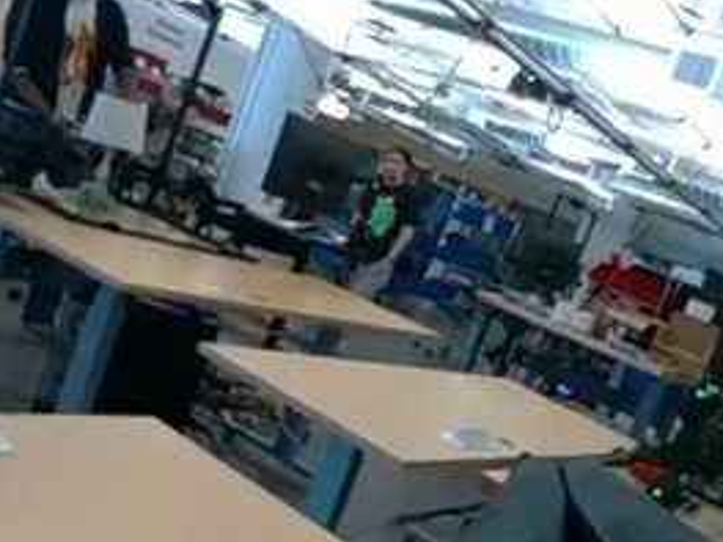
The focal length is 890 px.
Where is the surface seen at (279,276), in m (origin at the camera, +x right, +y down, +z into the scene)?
(-0.345, 0.031, 3.963)

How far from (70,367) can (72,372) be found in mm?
32

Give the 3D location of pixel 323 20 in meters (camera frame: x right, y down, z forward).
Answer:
(-0.216, -1.538, 5.742)

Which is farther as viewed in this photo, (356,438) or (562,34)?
(562,34)

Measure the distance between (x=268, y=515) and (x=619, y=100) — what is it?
454.6cm

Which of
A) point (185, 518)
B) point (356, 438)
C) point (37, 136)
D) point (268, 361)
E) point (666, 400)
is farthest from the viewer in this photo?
point (666, 400)

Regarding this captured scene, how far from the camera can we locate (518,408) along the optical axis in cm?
329.6

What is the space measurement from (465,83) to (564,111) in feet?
2.126

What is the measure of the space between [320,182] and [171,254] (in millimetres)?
1544

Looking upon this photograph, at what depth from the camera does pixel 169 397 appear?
3465 mm

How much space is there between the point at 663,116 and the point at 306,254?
2331 mm

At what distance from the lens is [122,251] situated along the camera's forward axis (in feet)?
10.813

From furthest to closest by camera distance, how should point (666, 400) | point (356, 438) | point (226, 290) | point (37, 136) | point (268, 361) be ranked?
point (666, 400)
point (37, 136)
point (226, 290)
point (268, 361)
point (356, 438)

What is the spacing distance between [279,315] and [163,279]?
442 millimetres

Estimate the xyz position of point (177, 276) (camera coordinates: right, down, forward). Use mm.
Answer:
(-624, 26, 3206)

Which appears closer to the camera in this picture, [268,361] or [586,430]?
[268,361]

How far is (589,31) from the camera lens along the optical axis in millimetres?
5498

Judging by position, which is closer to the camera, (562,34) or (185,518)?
(185,518)

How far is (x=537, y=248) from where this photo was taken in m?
5.492

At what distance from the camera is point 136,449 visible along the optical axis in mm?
1586

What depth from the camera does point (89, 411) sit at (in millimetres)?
3231

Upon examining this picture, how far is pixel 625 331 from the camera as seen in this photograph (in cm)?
508.8

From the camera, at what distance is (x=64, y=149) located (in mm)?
3821
